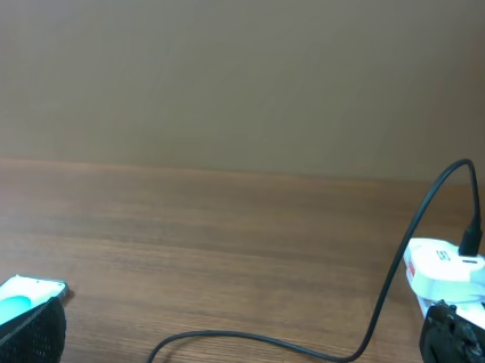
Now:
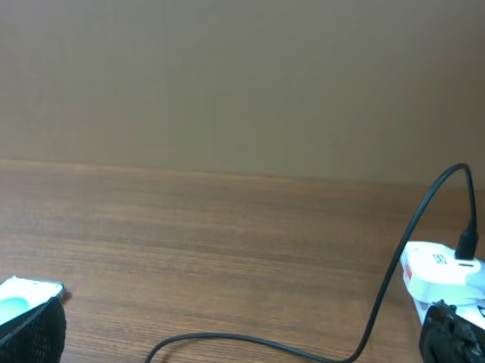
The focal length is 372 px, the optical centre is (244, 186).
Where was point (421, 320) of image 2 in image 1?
[423, 318]
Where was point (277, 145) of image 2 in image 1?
[279, 143]
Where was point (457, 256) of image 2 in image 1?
[460, 252]
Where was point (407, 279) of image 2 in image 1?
[411, 276]
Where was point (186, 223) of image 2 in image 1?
[188, 221]
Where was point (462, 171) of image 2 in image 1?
[466, 167]
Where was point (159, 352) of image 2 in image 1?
[162, 349]
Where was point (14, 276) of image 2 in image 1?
[17, 275]
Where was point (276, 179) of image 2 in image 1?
[278, 177]
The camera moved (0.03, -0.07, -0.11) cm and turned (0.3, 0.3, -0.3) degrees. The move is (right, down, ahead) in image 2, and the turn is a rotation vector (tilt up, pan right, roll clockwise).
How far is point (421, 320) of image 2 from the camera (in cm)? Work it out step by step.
Match in image 1: (423, 318)
Lens distortion: small
With the camera's turn undone = (423, 318) rotated by (-0.3, -0.3, 0.3) degrees = (420, 321)
Shift in x = 420 - 421 = -1 px, too small to triangulate
Estimated depth ~ 34.4 cm
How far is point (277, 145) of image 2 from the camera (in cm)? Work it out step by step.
Match in image 1: (279, 143)
Lens distortion: small
With the camera's turn undone = (279, 143) rotated by (-0.3, -0.3, 0.3) degrees = (277, 145)
Shift in x = 277 - 277 = 0 px, too small to triangulate
Estimated depth ~ 62.7 cm
